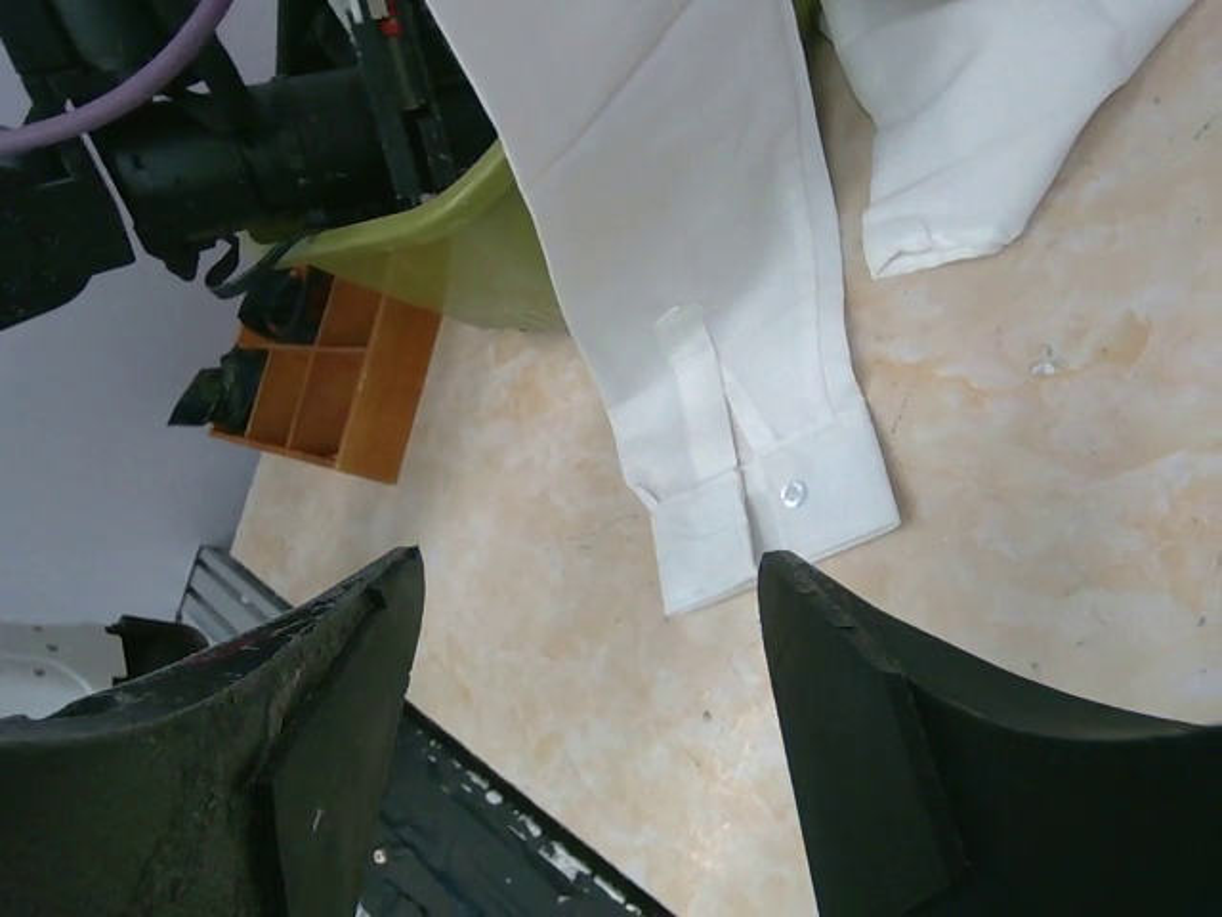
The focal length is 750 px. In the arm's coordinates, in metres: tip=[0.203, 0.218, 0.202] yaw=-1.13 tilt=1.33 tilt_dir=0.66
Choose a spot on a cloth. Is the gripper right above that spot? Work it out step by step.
Cloth: at (655, 119)
Spot straight below the gripper: (926, 658)
Offset right in the picture ≈ -0.018 m
Offset up in the picture ≈ 0.172 m
Picture right, in the arm's axes = (cos(yaw), sin(yaw)) = (cos(-1.13), sin(-1.13)) = (0.427, -0.904)
Picture up, in the arm's axes = (-sin(yaw), cos(yaw)) = (0.904, 0.427)
Move = offset right * picture right + offset up * picture up = -0.018 * (0.427, -0.904) + 0.172 * (0.904, 0.427) = (0.148, 0.090) m
Target = tip + move = (0.203, 0.218) + (0.148, 0.090) = (0.351, 0.308) m
Distance to move = sqrt(0.148^2 + 0.090^2) = 0.173 m
Lined up (within 0.02 m)? 0.173 >= 0.02, so no
